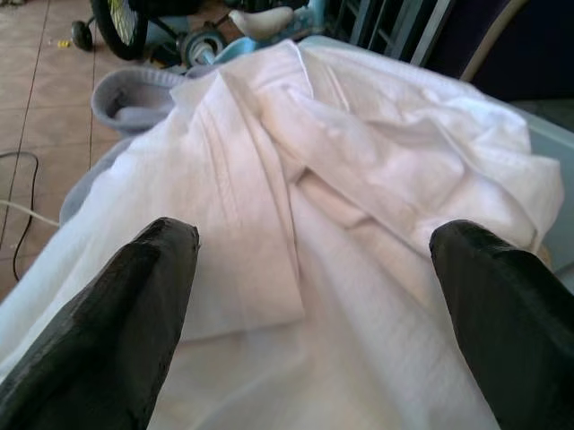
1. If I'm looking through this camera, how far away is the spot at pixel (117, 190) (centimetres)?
11.9 centimetres
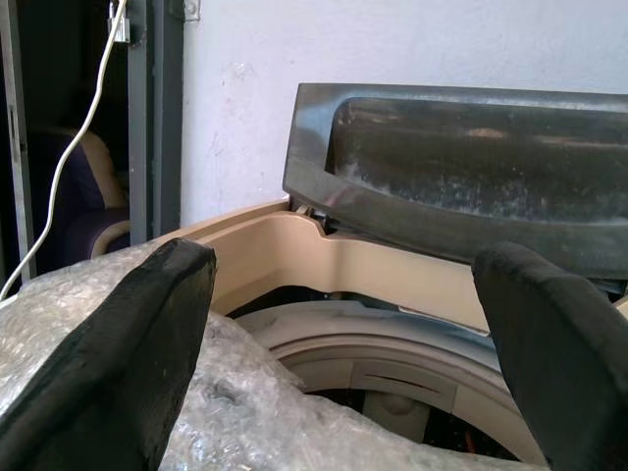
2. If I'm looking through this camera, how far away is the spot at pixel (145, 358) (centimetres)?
6.4 centimetres
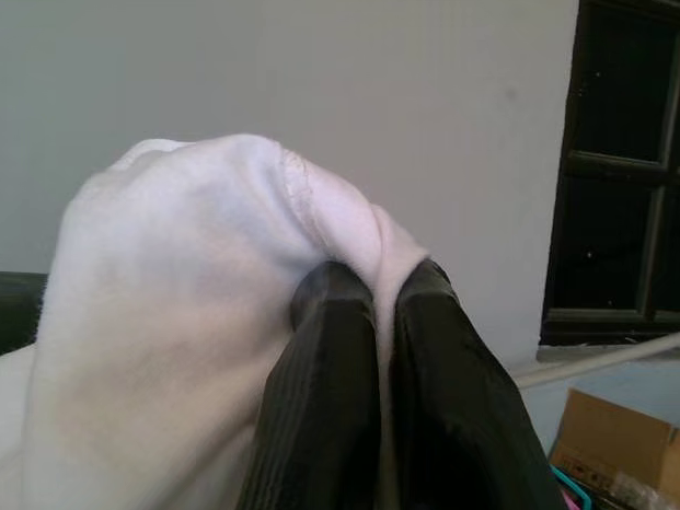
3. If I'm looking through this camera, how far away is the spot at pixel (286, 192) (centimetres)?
8.6 centimetres
